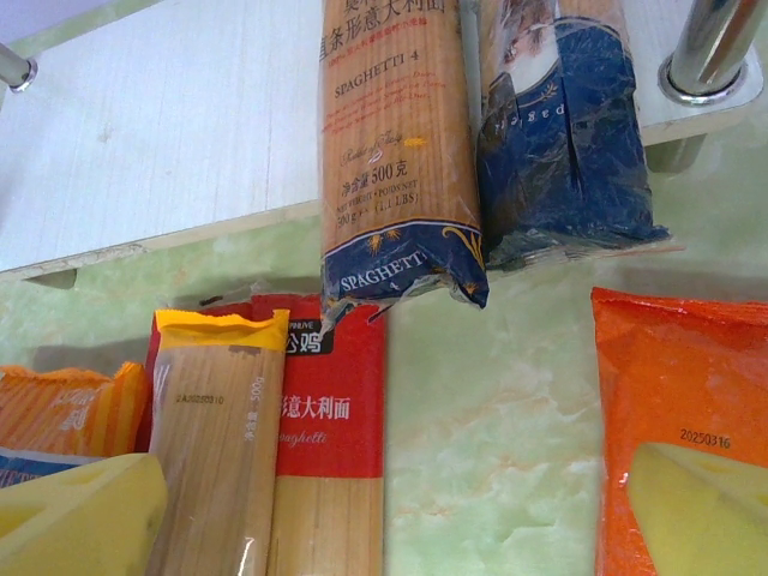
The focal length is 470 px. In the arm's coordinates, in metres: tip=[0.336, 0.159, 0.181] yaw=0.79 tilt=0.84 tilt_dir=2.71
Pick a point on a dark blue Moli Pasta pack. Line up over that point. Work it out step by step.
Dark blue Moli Pasta pack: pixel (561, 156)
Where the gripper would land: (513, 457)
Error right in the picture ≈ 0.043 m
Error up in the picture ≈ 0.102 m
Picture right, in the arm's axes = (cos(yaw), sin(yaw)) = (cos(0.79), sin(0.79)) = (0.704, 0.710)
Picture up, in the arm's axes = (-sin(yaw), cos(yaw)) = (-0.710, 0.704)
Move = error right × picture right + error up × picture up = 0.043 × (0.704, 0.710) + 0.102 × (-0.710, 0.704) = (-0.042, 0.102) m
New position = tip + move = (0.336, 0.159) + (-0.042, 0.102) = (0.294, 0.261) m
Length of the move = √((-0.042)² + 0.102²) = 0.110 m
Lined up before moving (within 0.02 m)? 0.110 ≥ 0.02, so no
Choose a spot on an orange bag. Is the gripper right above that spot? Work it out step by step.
Orange bag: pixel (684, 363)
Where the gripper would land: (513, 457)
Error right in the picture ≈ 0.078 m
Error up in the picture ≈ 0.035 m
Picture right, in the arm's axes = (cos(yaw), sin(yaw)) = (cos(0.79), sin(0.79)) = (0.704, 0.710)
Picture up, in the arm's axes = (-sin(yaw), cos(yaw)) = (-0.710, 0.704)
Move = error right × picture right + error up × picture up = 0.078 × (0.704, 0.710) + 0.035 × (-0.710, 0.704) = (0.030, 0.080) m
New position = tip + move = (0.336, 0.159) + (0.030, 0.080) = (0.366, 0.239) m
Length of the move = √(0.030² + 0.080²) = 0.085 m
Lined up (within 0.02 m)? 0.085 ≥ 0.02, so no
